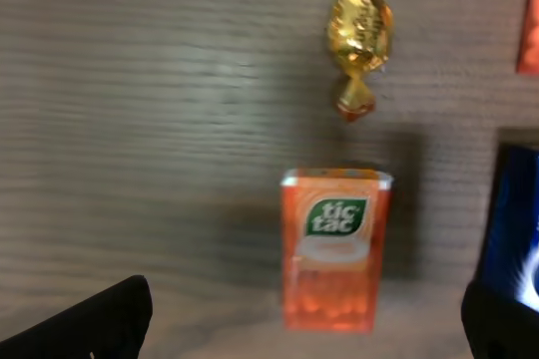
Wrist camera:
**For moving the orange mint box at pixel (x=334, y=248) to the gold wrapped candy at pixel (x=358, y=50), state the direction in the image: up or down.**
up

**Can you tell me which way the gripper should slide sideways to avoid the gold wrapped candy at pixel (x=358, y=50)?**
left

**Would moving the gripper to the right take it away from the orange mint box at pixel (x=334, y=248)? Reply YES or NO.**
NO

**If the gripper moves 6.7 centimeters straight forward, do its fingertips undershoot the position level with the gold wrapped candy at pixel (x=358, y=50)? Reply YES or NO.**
NO

